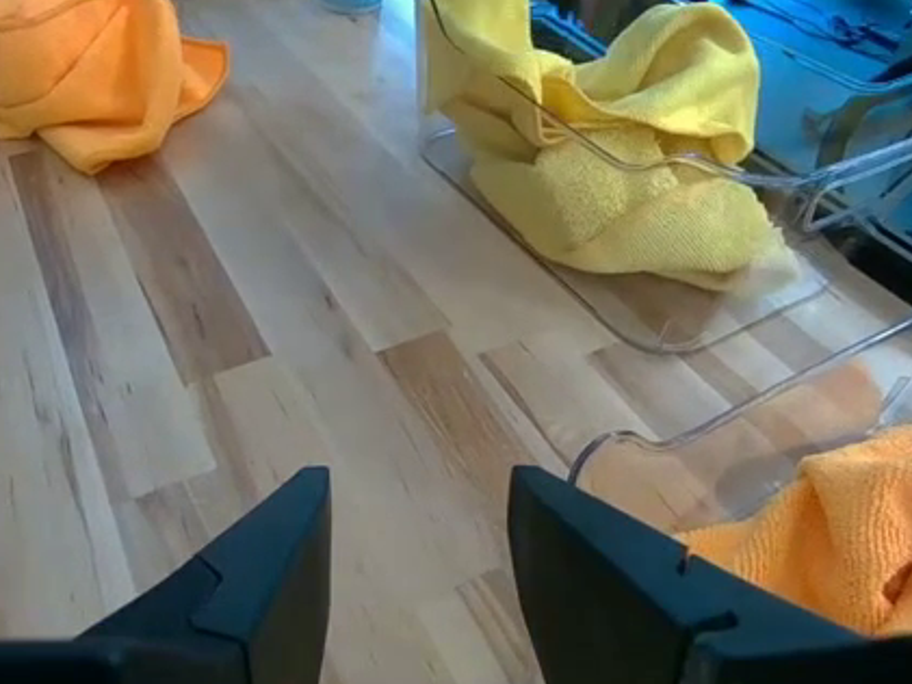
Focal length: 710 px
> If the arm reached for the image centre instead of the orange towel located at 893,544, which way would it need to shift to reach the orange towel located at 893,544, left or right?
right
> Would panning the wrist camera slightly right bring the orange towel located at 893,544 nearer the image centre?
yes
